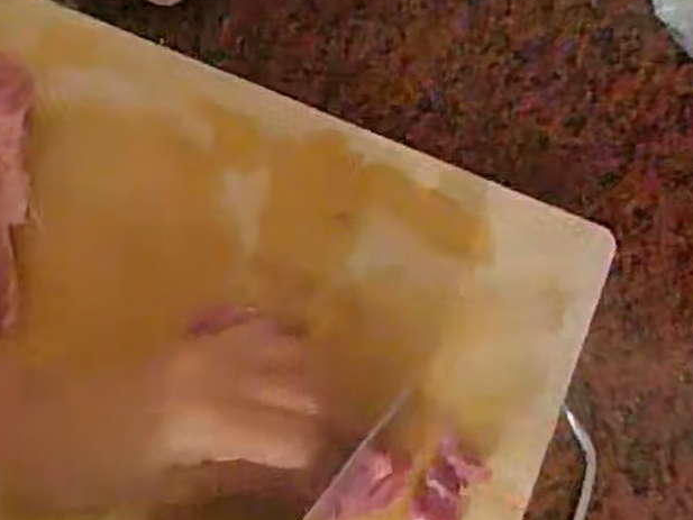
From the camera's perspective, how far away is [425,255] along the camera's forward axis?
1.387ft

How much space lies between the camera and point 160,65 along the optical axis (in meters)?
0.434

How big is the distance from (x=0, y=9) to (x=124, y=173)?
0.354 ft

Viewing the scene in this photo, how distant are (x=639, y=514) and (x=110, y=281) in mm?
272

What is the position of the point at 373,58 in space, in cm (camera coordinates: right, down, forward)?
(1.4, -10.8, 46.6)

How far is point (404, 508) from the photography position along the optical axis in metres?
0.394

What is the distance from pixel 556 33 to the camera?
0.472m

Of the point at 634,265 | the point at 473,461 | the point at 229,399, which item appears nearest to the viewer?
the point at 229,399

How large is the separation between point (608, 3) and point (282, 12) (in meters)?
0.176

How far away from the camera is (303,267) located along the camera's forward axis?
0.420 m

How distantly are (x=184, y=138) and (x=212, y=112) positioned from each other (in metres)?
0.019

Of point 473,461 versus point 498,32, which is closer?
point 473,461

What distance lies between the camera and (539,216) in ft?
1.406

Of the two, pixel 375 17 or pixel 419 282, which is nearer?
pixel 419 282

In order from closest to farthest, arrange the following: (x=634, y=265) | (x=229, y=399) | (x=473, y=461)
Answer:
(x=229, y=399), (x=473, y=461), (x=634, y=265)

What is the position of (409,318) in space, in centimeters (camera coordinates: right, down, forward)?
(2.9, 2.7, 41.5)

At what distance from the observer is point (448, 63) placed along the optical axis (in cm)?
46.7

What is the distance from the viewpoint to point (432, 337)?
1.355 feet

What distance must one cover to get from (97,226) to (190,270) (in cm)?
5.0

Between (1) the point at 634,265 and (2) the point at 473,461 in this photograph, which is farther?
(1) the point at 634,265

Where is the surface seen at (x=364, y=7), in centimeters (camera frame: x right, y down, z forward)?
(0.9, -13.7, 47.3)

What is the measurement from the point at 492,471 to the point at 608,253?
11.9cm

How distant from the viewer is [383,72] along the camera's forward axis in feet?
1.527
